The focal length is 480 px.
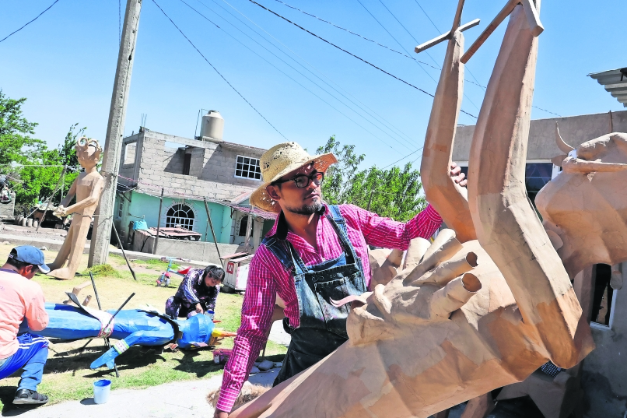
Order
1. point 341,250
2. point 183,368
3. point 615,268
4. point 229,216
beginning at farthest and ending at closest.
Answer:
1. point 229,216
2. point 183,368
3. point 341,250
4. point 615,268

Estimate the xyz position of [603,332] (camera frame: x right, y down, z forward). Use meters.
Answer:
(2.80, 1.20, 4.38)

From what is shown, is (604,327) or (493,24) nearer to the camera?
(493,24)

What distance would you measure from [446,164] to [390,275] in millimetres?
936

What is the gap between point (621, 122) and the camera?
4292 millimetres

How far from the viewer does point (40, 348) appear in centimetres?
396

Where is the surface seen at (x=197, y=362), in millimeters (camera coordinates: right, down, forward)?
(-1207, 1615, 5123)

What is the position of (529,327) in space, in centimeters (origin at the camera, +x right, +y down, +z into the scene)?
(49, 27, 104)

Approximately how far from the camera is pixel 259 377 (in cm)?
480

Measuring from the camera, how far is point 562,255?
1.12m

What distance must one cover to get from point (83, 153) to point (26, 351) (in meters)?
6.01

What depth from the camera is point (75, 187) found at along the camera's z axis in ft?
30.4

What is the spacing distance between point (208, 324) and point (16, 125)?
60.3 feet

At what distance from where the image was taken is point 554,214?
1124mm

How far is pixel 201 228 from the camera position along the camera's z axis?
18.8 meters

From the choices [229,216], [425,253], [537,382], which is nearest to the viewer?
[425,253]

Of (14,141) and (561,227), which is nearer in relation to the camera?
(561,227)

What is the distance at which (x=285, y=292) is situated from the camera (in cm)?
196

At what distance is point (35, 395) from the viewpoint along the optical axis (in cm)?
371

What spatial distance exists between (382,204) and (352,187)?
1.07 metres

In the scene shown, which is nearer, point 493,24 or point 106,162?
point 493,24

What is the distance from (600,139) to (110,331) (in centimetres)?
459

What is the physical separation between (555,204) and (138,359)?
4.84m
